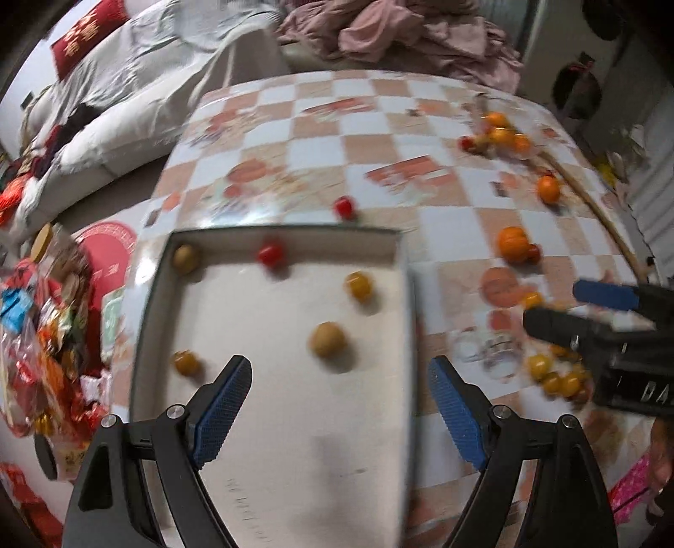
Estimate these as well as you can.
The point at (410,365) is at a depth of 15.3 cm.
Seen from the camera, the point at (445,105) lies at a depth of 33.0 cm.
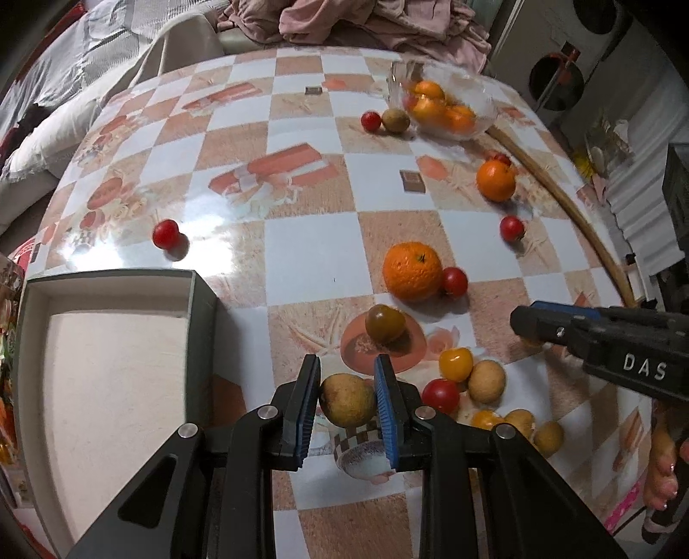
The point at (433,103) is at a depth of 20.1 cm.
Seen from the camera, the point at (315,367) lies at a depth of 11.0 cm.
